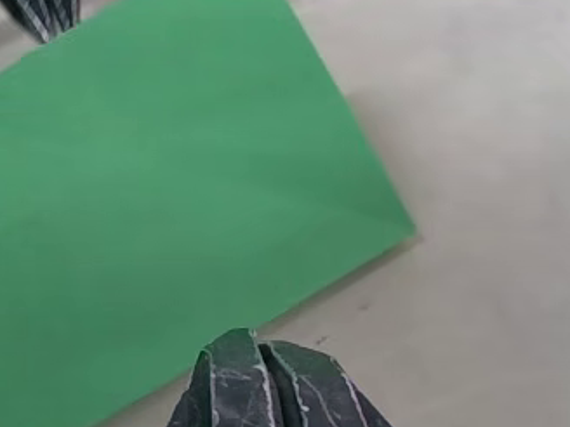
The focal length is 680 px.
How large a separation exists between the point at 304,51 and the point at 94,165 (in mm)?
49

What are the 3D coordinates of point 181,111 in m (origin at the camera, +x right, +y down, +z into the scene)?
(-0.020, -0.019, 0.132)

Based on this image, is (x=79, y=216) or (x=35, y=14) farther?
(x=35, y=14)

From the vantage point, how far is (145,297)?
0.116 meters

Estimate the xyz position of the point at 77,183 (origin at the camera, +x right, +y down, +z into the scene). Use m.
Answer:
(-0.038, -0.006, 0.123)

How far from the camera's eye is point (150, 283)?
4.59 inches

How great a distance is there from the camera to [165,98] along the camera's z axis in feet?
0.435

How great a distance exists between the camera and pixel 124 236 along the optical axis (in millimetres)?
119

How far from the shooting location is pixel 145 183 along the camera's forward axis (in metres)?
0.125

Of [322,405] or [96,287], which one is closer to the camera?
[322,405]

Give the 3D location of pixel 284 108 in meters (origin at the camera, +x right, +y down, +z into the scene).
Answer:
(0.000, -0.021, 0.138)

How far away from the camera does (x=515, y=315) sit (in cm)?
13.3

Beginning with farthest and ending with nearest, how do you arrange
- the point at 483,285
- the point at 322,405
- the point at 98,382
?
the point at 483,285, the point at 98,382, the point at 322,405

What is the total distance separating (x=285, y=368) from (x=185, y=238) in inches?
1.96

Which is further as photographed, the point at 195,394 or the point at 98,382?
the point at 98,382

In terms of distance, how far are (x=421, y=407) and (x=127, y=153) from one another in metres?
0.071

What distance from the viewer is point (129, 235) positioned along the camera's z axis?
11.9 centimetres

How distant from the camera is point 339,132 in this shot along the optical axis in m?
0.141

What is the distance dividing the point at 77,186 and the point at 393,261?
6.3 centimetres

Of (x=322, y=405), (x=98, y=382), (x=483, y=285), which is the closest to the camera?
(x=322, y=405)

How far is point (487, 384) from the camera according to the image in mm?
125
